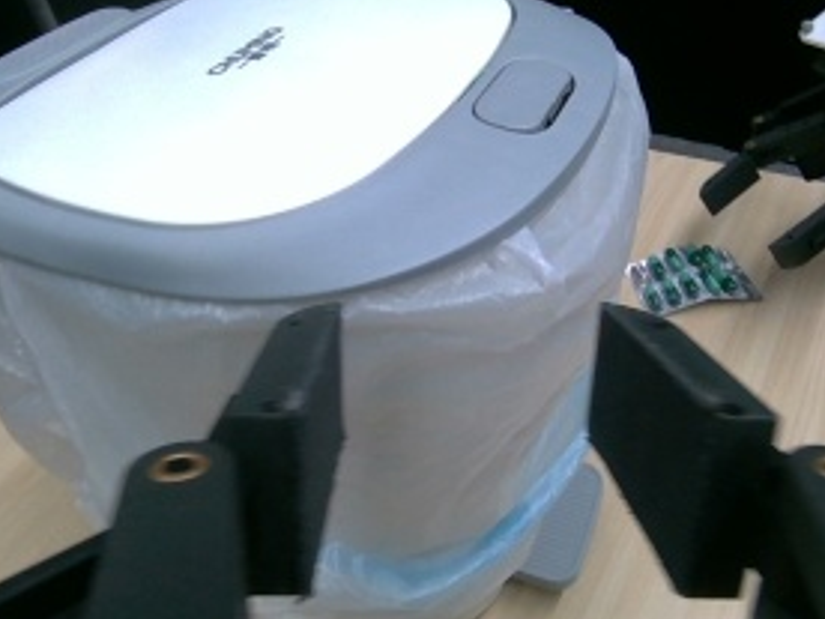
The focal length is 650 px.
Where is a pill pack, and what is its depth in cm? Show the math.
Pixel: (683, 276)
Endpoints: (633, 285), (742, 269)
Apparent size = √((742 − 633)² + (285 − 269)²) = 110 px
Actual size ≈ 7.7 cm
Depth = focal length × actual size ÷ apparent size = 650 × 7.7 ÷ 110 = 45.5 cm
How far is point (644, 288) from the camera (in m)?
0.47
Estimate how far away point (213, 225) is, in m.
0.15
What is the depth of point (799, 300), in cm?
44.0
